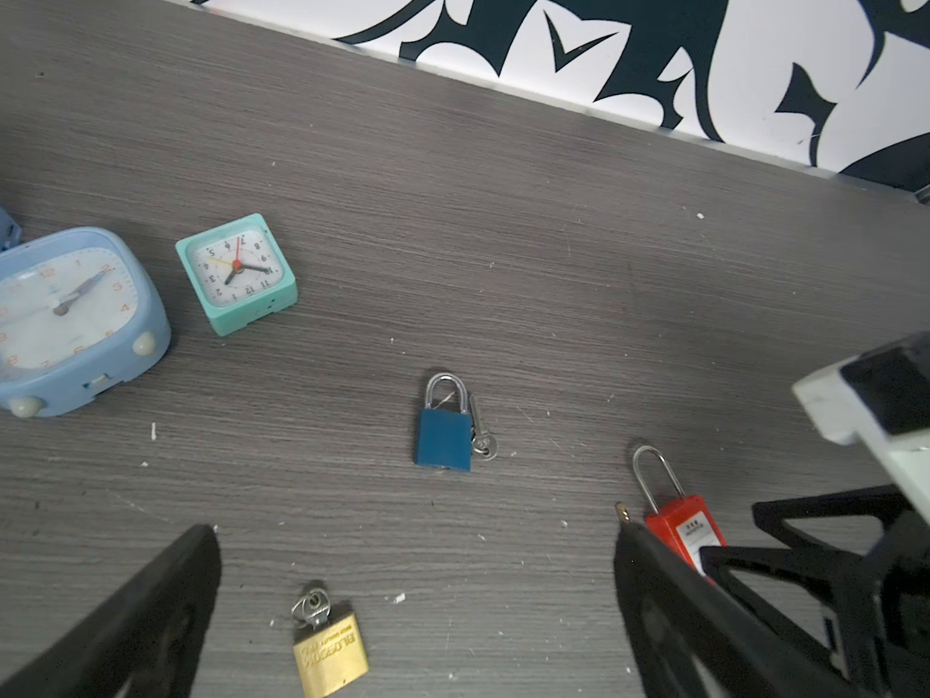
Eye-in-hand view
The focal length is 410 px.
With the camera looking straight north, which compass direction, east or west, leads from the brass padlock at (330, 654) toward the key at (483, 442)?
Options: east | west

east

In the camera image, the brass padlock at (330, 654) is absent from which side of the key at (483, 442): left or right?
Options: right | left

right

